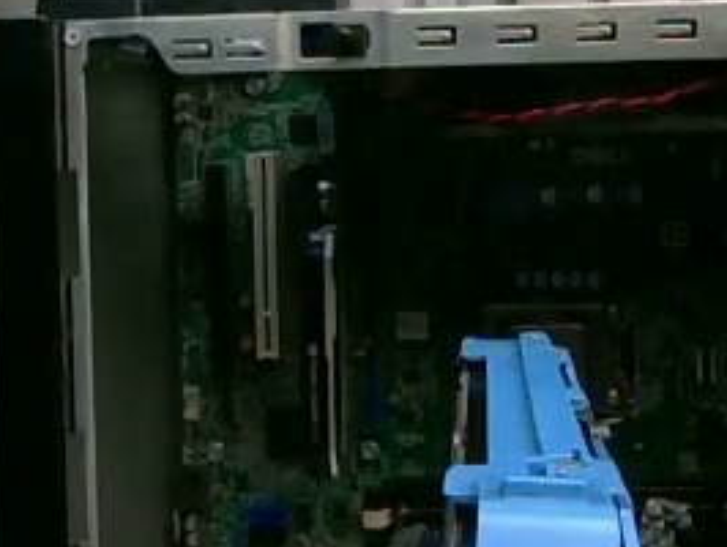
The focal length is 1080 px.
Need the farther of the spot at pixel (635, 20) and the spot at pixel (359, 521) from the camera.
Answer: The spot at pixel (359, 521).
Please tell me the depth of the spot at pixel (408, 441) as seen from the camera.
Answer: Around 46.7 cm.
Tell me if the spot at pixel (80, 280) is beyond 60 cm from the camera. (Y/N)
Answer: N.
Could you check if the spot at pixel (602, 209) is closer to the camera than 100 cm? (Y/N)
Answer: Y.
Which of the two, the spot at pixel (179, 340) or the spot at pixel (75, 389), is further from the camera?
Answer: The spot at pixel (179, 340).
need distance the spot at pixel (635, 20) to the spot at pixel (75, 389)
Answer: Around 18.9 cm.
